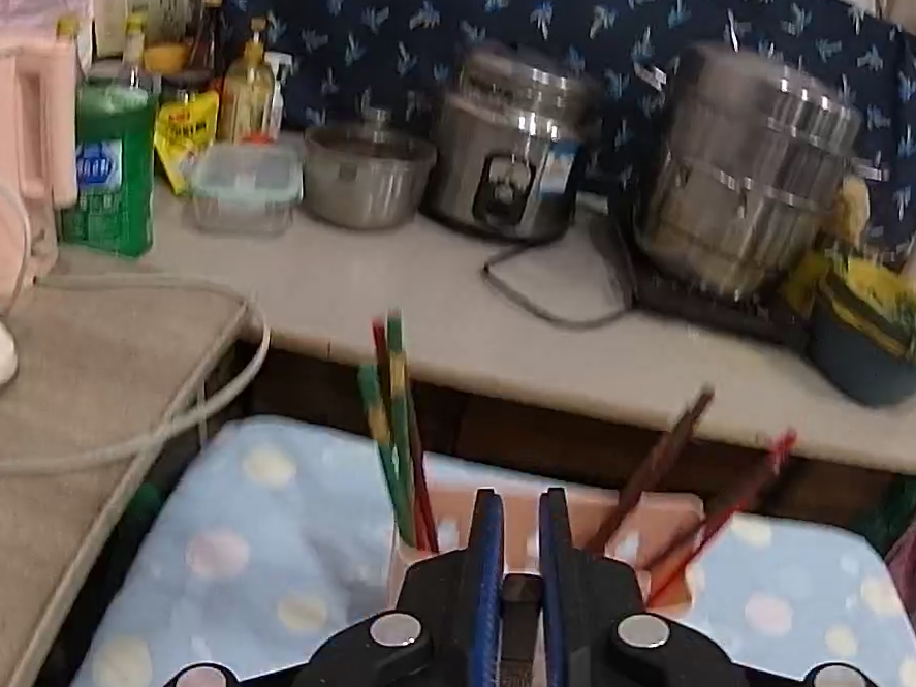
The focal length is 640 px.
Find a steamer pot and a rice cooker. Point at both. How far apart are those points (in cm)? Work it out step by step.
Steamer pot: pixel (747, 178), depth ≈ 75.0 cm
Rice cooker: pixel (509, 157), depth ≈ 82.8 cm
Difference in the image plane ≈ 30.3 cm
Depth difference = 82.8 - 75.0 = 7.8 cm
Total distance = √(difference in the image plane² + depth difference²) = √(30.3² + 7.8²) = 31.3 cm
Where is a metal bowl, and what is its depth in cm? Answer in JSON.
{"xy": [365, 178], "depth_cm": 79.1}
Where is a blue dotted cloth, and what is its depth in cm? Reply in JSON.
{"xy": [272, 529], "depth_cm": 44.9}
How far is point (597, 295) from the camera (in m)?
0.861
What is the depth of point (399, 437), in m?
0.321
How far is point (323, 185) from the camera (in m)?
0.798
